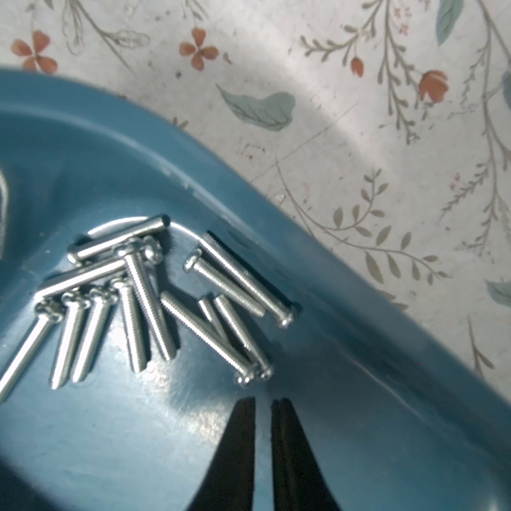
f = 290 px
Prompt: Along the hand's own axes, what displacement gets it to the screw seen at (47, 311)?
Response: left: 75mm, up: 28mm, forward: 14mm

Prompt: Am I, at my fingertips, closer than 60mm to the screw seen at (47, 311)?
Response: no

